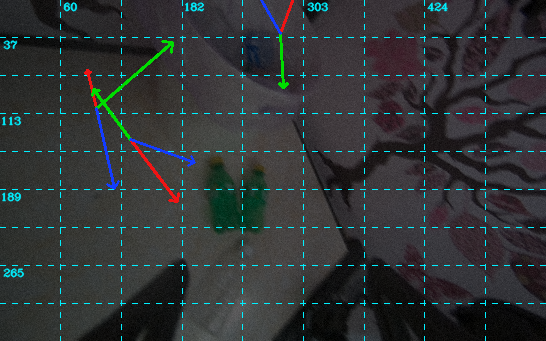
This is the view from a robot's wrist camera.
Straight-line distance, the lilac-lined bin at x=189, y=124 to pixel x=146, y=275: 10.6 inches.
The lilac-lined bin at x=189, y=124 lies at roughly 13.5 inches from the camera.
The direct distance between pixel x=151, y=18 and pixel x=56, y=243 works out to 13.7 inches.
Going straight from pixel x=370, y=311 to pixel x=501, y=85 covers 19.8 inches.
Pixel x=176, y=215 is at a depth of 15.8 inches.
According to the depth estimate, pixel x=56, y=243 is 11.7 inches from the camera.
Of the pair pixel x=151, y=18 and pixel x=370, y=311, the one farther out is pixel x=370, y=311.
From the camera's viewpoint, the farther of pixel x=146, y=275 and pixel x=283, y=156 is pixel x=283, y=156.
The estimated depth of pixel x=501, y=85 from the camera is 15.1 inches.
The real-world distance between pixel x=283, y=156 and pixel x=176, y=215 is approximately 13.8 inches.
